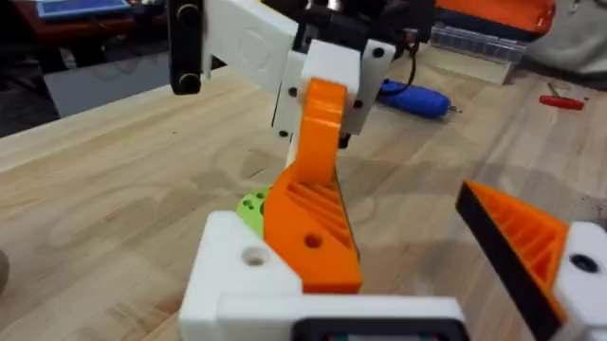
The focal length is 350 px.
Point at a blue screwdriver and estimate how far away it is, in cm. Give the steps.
Location: (415, 99)
Edges: (415, 115), (424, 88)
Size in the image = √((424 − 415)² + (115 − 88)²) = 28 px
Physical size ≈ 4.8 cm
Depth = focal length × physical size ÷ size in the image = 350 × 4.8 ÷ 28 = 60.0 cm
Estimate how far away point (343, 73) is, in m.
0.17
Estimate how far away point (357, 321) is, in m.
0.08
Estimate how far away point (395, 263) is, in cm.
35.8
